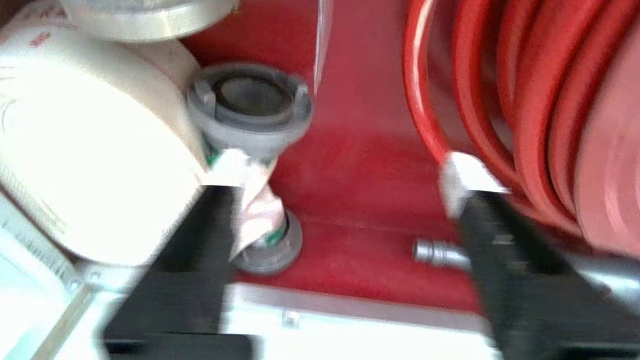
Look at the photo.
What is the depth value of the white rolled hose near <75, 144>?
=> roughly 26.8 cm
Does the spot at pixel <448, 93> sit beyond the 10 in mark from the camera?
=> yes
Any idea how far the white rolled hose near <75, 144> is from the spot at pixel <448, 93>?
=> roughly 31.2 cm
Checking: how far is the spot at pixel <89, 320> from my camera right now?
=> roughly 38.6 cm
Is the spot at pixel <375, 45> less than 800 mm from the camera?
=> yes
